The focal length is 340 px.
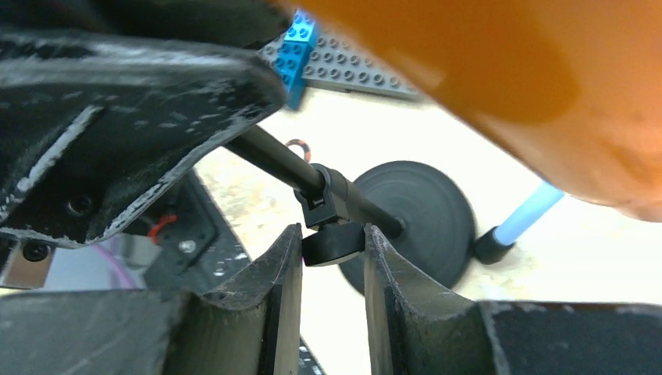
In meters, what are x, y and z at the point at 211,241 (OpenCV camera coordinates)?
(-0.134, 0.052, 0.359)

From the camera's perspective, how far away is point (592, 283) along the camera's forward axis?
0.209 metres

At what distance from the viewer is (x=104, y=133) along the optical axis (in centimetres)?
7.6

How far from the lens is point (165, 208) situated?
38.7 centimetres

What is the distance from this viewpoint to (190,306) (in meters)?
0.035

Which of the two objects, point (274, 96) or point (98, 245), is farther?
point (98, 245)

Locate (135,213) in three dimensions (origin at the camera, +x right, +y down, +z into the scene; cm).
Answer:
(-5.5, 0.6, 9.1)

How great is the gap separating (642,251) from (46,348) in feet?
0.894

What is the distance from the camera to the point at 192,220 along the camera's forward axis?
1.230 feet

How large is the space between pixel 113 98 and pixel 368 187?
229 mm

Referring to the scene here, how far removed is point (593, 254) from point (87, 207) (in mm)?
264

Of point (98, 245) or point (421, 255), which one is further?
point (98, 245)

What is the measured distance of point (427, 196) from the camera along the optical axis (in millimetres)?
256

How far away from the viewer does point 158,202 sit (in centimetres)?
37.3

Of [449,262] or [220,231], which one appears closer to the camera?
[449,262]

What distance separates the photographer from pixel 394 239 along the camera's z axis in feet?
0.841

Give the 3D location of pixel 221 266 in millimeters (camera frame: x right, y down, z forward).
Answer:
(-119, 77, 347)

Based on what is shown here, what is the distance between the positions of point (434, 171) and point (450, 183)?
1.7 centimetres

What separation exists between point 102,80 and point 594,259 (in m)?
0.262

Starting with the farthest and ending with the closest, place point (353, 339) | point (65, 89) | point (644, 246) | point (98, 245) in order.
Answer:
point (98, 245) > point (353, 339) > point (644, 246) > point (65, 89)

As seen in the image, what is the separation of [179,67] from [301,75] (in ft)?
0.970

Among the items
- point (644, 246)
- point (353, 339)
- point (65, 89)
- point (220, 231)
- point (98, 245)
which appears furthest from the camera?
point (98, 245)

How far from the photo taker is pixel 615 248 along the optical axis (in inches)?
8.20
